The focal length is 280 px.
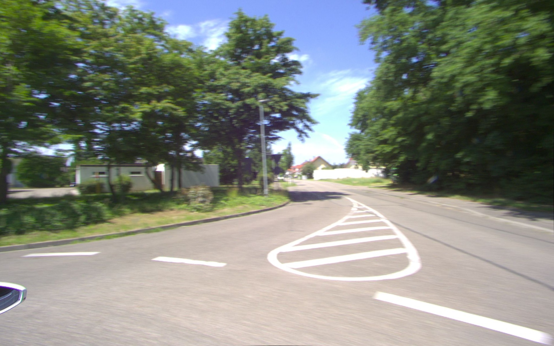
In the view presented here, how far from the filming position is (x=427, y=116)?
16.2 meters

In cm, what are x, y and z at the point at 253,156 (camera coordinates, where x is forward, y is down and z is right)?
(6391, -476, -538)

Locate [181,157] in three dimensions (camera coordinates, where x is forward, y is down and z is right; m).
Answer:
(20.62, -1.46, -7.01)

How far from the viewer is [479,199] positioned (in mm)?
14066

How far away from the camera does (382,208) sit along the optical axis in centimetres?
1259

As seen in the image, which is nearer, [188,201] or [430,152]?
[188,201]

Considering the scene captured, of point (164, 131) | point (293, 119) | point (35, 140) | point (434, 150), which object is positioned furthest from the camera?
point (434, 150)

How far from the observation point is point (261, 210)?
39.3ft

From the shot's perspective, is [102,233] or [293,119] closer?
[102,233]

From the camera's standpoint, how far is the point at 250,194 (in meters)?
16.2

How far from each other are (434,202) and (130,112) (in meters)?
14.9

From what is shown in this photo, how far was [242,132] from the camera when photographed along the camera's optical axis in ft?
63.0

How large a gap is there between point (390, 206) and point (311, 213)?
472 cm

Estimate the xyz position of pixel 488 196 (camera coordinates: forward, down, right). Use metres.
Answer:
(15.19, 0.92, 11.32)

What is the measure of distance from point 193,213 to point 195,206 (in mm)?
456

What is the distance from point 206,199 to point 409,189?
1788cm

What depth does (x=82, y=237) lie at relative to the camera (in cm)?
715

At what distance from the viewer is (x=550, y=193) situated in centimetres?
1138

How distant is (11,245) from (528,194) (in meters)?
18.3

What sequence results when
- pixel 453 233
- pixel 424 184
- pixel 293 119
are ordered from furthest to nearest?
pixel 424 184 > pixel 293 119 > pixel 453 233

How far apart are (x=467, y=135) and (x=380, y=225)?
10.6 metres

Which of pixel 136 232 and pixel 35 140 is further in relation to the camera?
pixel 35 140

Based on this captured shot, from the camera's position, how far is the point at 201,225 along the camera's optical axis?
903cm
